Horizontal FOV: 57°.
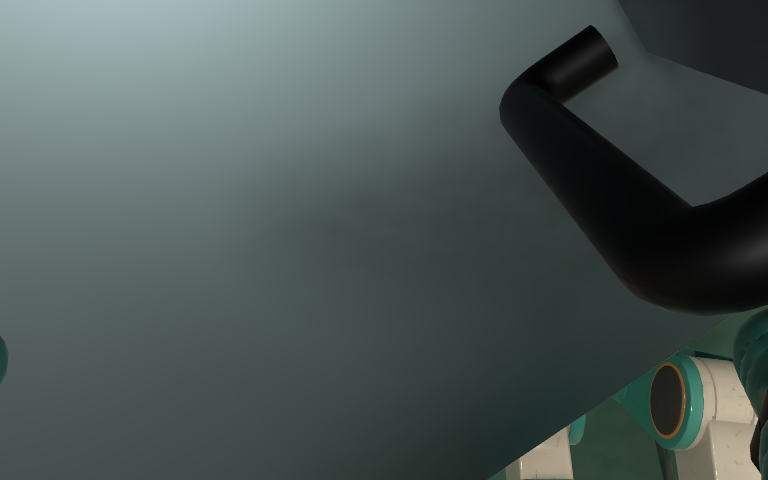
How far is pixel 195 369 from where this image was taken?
33.4 cm

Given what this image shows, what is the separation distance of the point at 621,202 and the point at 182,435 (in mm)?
292

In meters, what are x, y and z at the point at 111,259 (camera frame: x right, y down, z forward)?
(-0.121, 0.009, 0.313)

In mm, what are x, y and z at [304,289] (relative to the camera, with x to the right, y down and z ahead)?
(-36, 23, 319)

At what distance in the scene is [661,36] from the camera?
0.782ft

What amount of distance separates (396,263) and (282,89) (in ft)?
0.297

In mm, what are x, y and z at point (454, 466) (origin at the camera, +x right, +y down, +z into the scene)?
(36, 115, 357)

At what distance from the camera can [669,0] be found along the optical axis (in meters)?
0.210

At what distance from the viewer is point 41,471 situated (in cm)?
35.6

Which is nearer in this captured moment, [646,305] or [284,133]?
[284,133]

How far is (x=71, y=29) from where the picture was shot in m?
0.276

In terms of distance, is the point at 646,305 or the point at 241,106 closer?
the point at 241,106

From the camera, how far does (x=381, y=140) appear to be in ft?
0.965

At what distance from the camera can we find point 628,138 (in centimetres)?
29.5

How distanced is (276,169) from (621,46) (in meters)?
0.149

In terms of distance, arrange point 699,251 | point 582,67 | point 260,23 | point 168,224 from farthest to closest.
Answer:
point 168,224, point 260,23, point 582,67, point 699,251

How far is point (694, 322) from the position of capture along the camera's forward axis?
0.328 metres

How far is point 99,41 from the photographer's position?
27.8 cm

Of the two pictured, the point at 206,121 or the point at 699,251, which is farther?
the point at 206,121

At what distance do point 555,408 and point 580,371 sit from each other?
0.023 meters

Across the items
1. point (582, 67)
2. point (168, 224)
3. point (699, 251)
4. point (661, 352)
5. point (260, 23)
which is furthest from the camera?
point (661, 352)

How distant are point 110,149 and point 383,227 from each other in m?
0.120

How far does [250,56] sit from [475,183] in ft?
0.351
